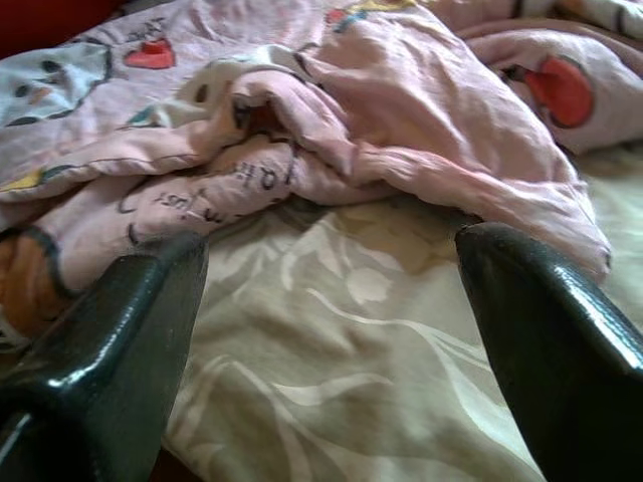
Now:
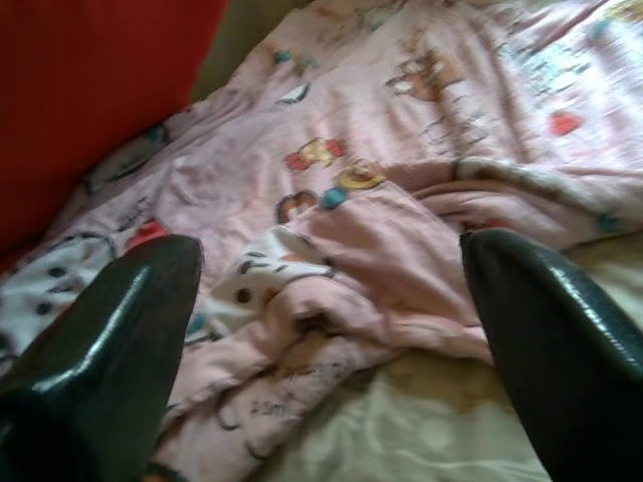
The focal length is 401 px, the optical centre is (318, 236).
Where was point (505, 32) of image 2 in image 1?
out of view
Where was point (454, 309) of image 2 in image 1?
[450, 145]
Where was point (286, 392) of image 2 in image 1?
[199, 188]
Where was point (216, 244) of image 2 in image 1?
hidden
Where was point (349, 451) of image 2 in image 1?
[251, 277]
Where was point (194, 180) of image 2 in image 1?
[217, 11]
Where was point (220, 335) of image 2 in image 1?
[160, 125]
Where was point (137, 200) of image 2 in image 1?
[152, 19]
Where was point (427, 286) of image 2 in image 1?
[422, 112]
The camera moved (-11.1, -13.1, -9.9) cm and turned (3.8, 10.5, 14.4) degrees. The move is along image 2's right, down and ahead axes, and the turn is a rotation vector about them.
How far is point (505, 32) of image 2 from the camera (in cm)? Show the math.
In image 1: out of view, so can't triangulate
Depth by eye ≈ 90.8 cm
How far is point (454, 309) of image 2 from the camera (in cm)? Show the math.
In image 1: (450, 145)
Lens distortion: small
With the camera's turn undone = (450, 145) rotated by (-3.8, -10.5, -14.4) degrees = (350, 156)
Disparity in y = 156 - 309 = -153 px
Pixels from centre = 156 - 236 = -80 px
Depth = (focal length × move down - pixels from centre × move ahead) / disparity = (401 × (-13.1) - (-80) × (-9.9)) / (-153) = (-5253.1 - 792) / (-153) = -6045.1 / (-153) = 39.5 cm
